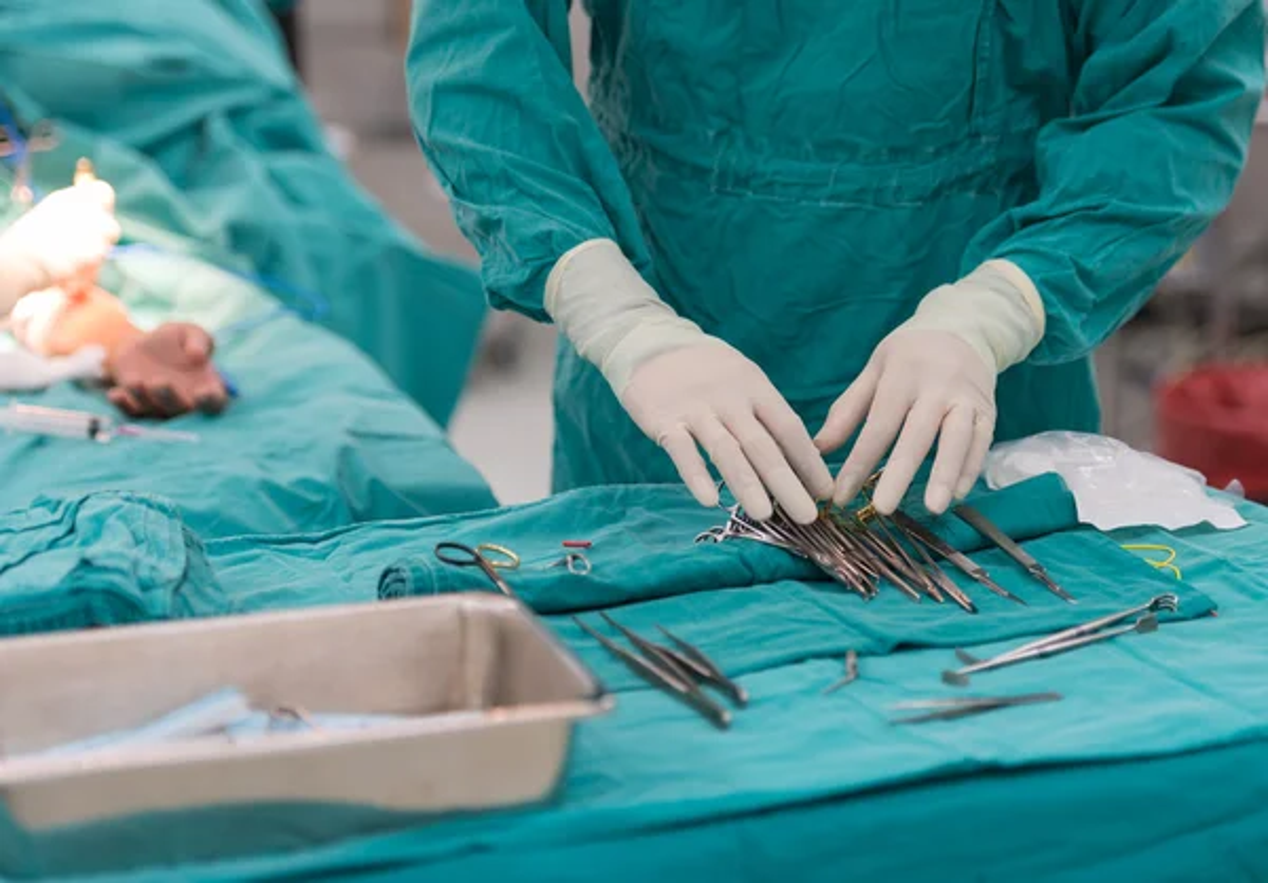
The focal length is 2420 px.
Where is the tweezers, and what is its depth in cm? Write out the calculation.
Position in the image: (966, 706)
Edge pixels: (890, 721), (1059, 696)
Size in the image = sqrt((1059 - 890)^2 + (721 - 696)^2) = 171 px
Actual size ≈ 9.5 cm
Distance = focal length * actual size / size in the image = 2420 * 9.5 / 171 = 134.4 cm
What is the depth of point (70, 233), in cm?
203.2
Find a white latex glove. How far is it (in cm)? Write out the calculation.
Position in the image: (687, 387)
Edge pixels: (558, 262), (816, 514)
Size in the image = sqrt((816 - 558)^2 + (514 - 262)^2) = 361 px
Actual size ≈ 23.4 cm
Distance = focal length * actual size / size in the image = 2420 * 23.4 / 361 = 156.9 cm
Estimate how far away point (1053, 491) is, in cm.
162.1
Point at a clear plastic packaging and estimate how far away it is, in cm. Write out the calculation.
Position in the image: (1112, 482)
Edge pixels: (992, 451), (1245, 522)
Size in the image = sqrt((1245 - 992)^2 + (522 - 451)^2) = 263 px
Actual size ≈ 18.2 cm
Distance = focal length * actual size / size in the image = 2420 * 18.2 / 263 = 167.5 cm
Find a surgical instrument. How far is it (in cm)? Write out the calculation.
Position in the image: (1089, 628)
Edge pixels: (966, 662), (1178, 598)
Size in the image = sqrt((1178 - 966)^2 + (662 - 598)^2) = 221 px
Actual size ≈ 13.6 cm
Distance = focal length * actual size / size in the image = 2420 * 13.6 / 221 = 148.9 cm
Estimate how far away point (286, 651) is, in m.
1.295
